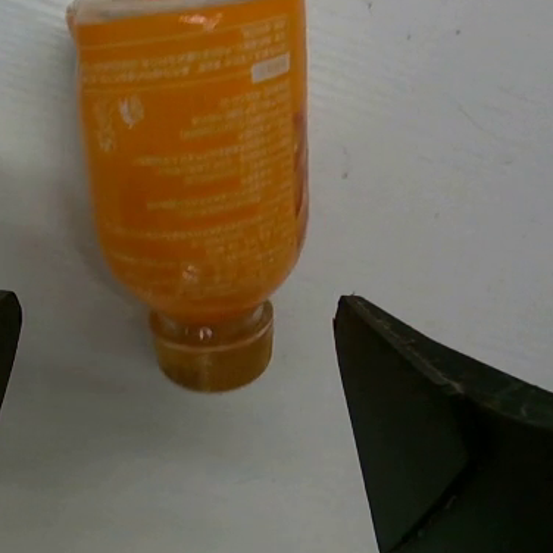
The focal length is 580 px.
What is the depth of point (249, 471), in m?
0.23
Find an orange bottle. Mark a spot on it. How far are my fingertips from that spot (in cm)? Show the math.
Where the fingertips would meet: pixel (173, 307), depth ≈ 14.9 cm
Orange bottle: pixel (191, 66), depth ≈ 13.4 cm
Forward = object depth - fingertip depth = 13.4 - 14.9 = -1.5 cm
Right of the fingertips ≈ 0.5 cm
Down from the fingertips ≈ -5.7 cm
Distance = √(forward² + right² + down²) = √((-1.5)² + 0.5² + (-5.7)²) = 5.9 cm
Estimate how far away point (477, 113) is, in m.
0.22
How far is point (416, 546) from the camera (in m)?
0.10
